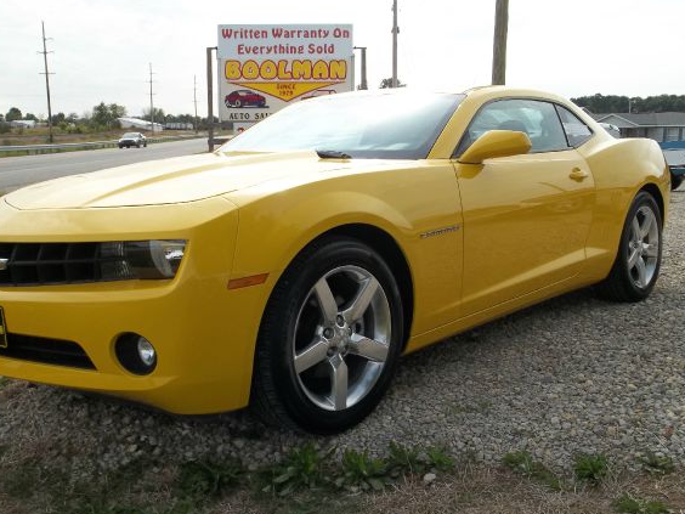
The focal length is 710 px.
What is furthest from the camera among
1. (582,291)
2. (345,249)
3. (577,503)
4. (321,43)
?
(321,43)

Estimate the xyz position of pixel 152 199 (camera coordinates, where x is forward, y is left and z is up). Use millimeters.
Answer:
(2496, 668, 201)

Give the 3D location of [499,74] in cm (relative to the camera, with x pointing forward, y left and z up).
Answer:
(1380, -304, 353)

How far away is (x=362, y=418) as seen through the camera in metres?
2.86

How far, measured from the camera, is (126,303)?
2.26 meters

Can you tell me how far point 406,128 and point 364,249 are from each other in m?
0.96

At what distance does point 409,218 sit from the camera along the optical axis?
116 inches

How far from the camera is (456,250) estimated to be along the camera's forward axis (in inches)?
124

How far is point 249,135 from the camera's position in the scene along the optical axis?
4162 millimetres

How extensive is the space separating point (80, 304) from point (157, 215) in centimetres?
38

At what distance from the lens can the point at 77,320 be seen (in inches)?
91.1

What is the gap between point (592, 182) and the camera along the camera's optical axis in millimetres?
4108

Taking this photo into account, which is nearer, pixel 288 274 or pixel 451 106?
pixel 288 274

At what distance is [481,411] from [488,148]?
1.16m

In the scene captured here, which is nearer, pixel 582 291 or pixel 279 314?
pixel 279 314

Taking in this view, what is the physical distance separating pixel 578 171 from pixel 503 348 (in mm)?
1101

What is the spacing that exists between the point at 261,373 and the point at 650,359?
2.10m

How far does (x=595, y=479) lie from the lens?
241cm

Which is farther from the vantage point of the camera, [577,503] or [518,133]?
[518,133]

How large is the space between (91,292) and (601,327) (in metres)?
2.94

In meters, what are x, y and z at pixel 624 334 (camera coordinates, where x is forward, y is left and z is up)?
(3.97, -1.57, -0.43)

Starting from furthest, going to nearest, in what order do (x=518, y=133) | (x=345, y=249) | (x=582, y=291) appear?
(x=582, y=291), (x=518, y=133), (x=345, y=249)

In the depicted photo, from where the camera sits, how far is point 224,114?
13536 mm
